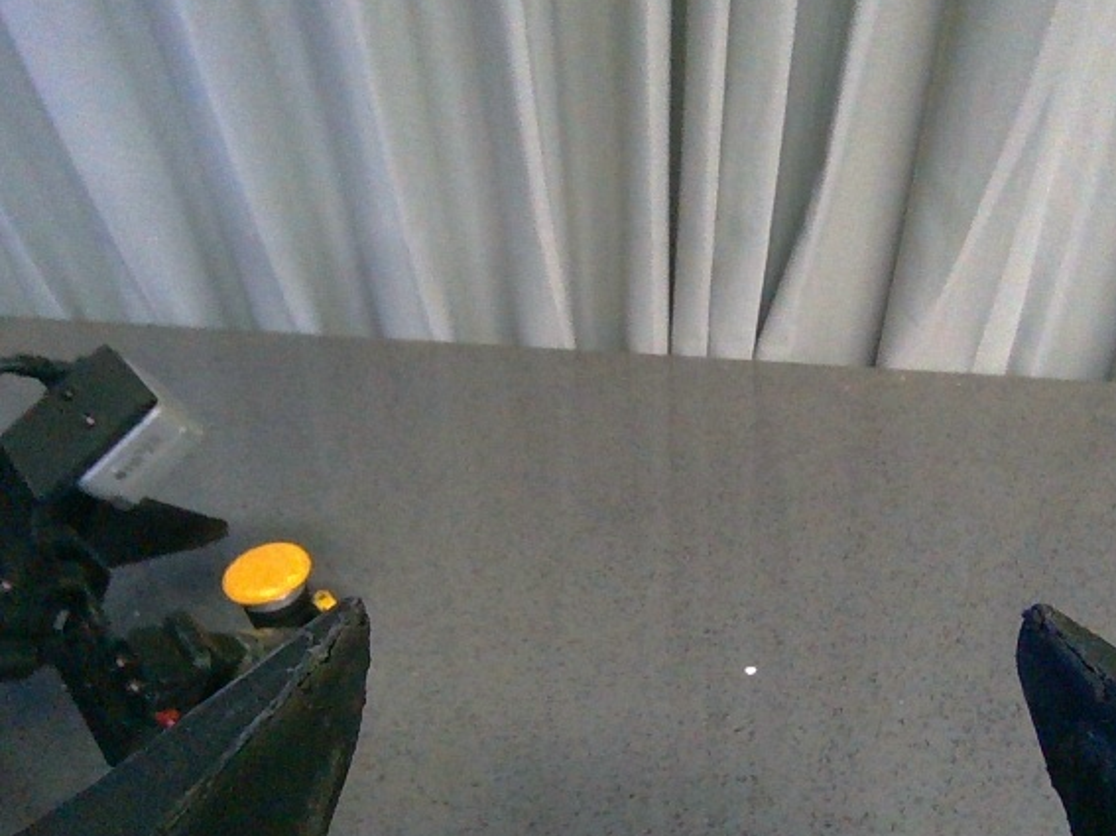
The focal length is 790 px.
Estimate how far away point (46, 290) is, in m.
0.795
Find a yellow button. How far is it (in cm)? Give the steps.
Location: (272, 569)
Opposite edges: (225, 574), (308, 574)
Apparent size = 308 - 225 = 83 px
True size ~ 3.8 cm
Distance from the camera = focal length * true size / apparent size = 790 * 3.8 / 83 = 36.2 cm
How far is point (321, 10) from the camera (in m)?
0.595
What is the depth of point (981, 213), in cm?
55.4
